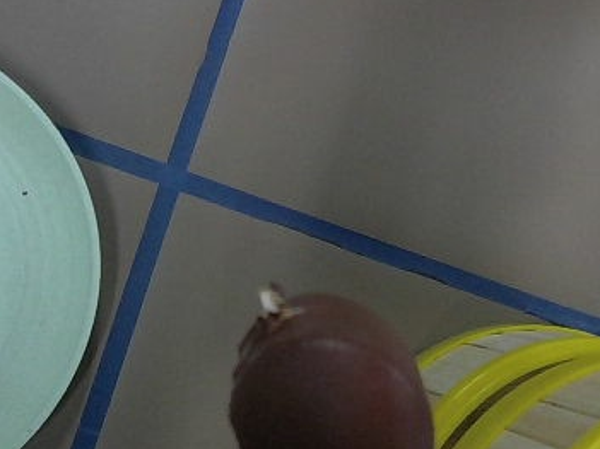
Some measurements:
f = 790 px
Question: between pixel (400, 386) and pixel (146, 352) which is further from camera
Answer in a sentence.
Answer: Checking pixel (400, 386) against pixel (146, 352), the farther from the camera turns out to be pixel (146, 352).

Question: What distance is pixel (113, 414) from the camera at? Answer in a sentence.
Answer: Looking through the camera, pixel (113, 414) is about 349 millimeters away.

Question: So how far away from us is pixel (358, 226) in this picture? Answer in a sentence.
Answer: The depth of pixel (358, 226) is 389 millimeters.

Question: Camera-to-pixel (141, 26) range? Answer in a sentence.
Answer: The camera is separated from pixel (141, 26) by 362 millimeters.

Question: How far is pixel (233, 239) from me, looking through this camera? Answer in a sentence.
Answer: The distance from the camera to pixel (233, 239) is 369 millimeters.

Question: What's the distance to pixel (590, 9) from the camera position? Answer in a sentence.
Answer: The z-distance from the camera to pixel (590, 9) is 436 millimeters.

